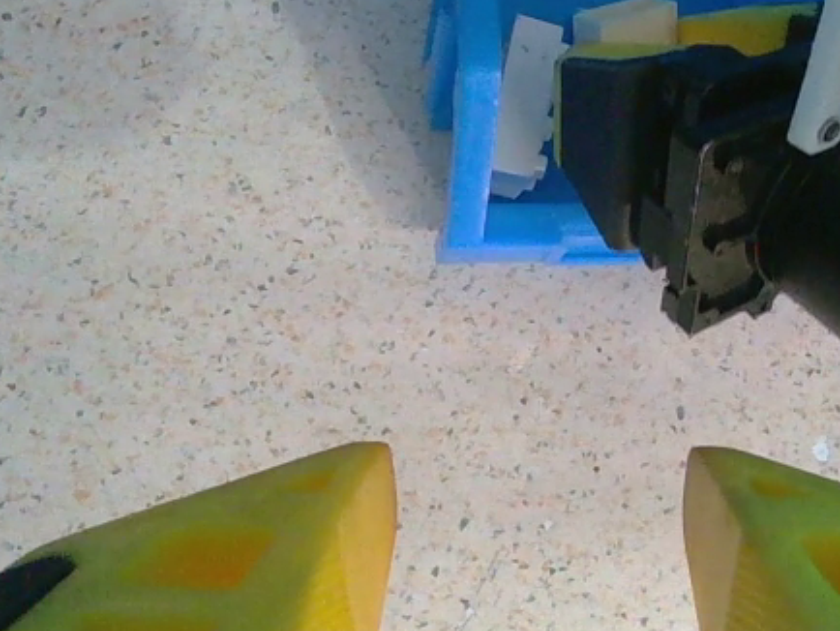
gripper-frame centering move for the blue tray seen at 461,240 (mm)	left 25, down 46
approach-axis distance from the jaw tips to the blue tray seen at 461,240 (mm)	144
